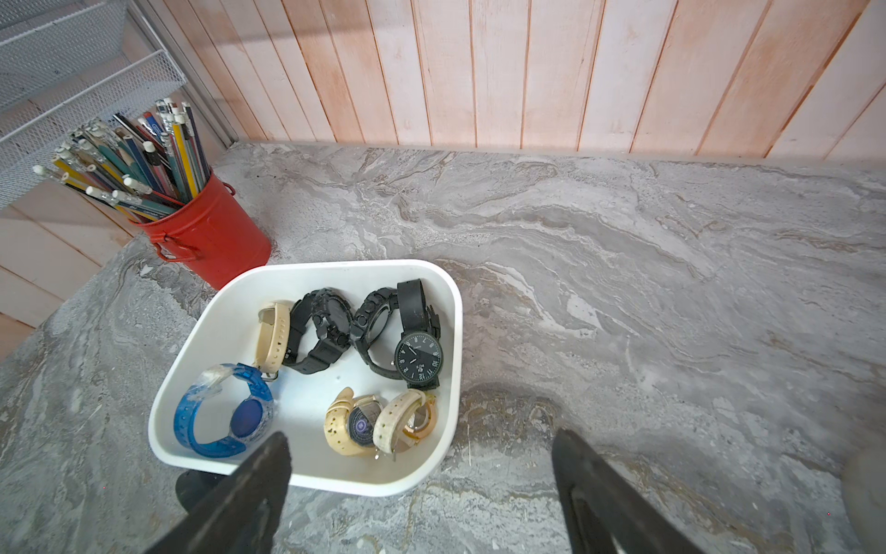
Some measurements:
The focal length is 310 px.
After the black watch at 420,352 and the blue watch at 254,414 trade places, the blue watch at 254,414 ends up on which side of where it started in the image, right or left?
right
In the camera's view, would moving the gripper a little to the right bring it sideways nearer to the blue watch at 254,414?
no
